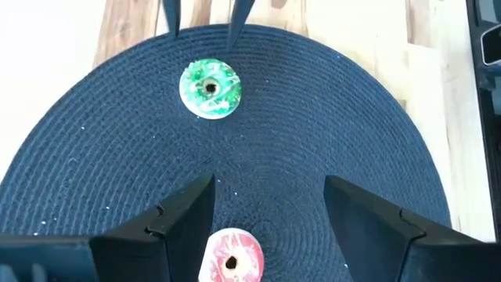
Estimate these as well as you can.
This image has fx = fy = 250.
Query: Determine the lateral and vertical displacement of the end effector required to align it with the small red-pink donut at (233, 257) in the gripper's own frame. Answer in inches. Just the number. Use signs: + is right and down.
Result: -0.9, 3.2
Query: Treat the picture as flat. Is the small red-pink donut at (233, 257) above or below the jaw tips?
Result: below
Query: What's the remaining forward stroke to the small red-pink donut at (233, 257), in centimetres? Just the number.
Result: 4.4
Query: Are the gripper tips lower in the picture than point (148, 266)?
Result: no
